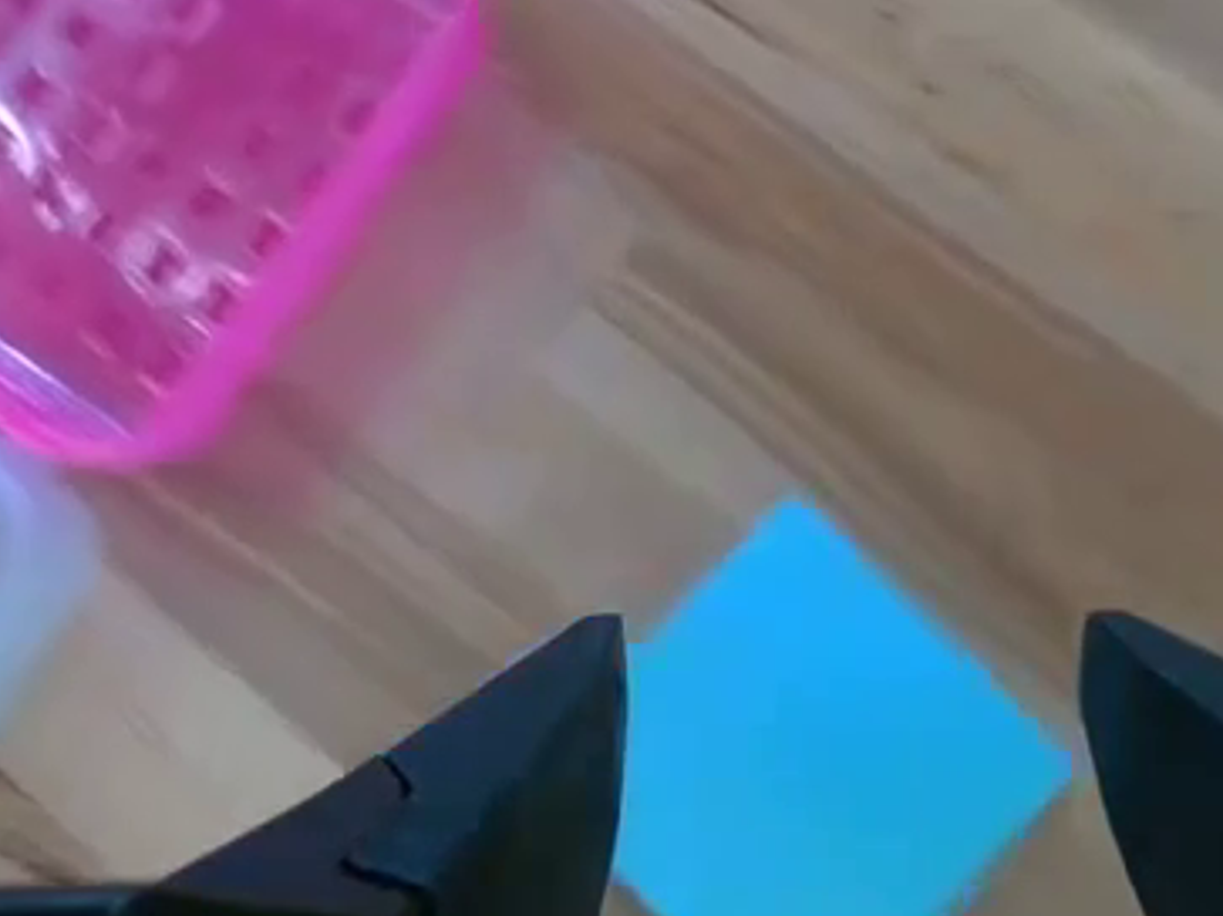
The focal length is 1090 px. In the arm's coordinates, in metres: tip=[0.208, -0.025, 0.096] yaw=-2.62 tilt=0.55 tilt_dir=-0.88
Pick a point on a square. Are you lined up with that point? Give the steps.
Square: pixel (833, 779)
Going straight down, the gripper lands at: (873, 668)
Error right in the image ≈ -0.008 m
Error up in the image ≈ -0.022 m
Image right, in the arm's axes = (cos(yaw), sin(yaw)) = (cos(-2.62), sin(-2.62)) = (-0.867, -0.498)
Image up, in the arm's axes = (-sin(yaw), cos(yaw)) = (0.498, -0.867)
Move = error right × image right + error up × image up = -0.008 × (-0.867, -0.498) + (-0.022) × (0.498, -0.867) = (-0.004, 0.023) m
Target = tip + move = (0.208, -0.025) + (-0.004, 0.023) = (0.204, -0.002) m
Distance to move = √((-0.004)² + 0.023²) = 0.023 m
Lined up (within 0.02 m)? 0.023 ≥ 0.02, so no
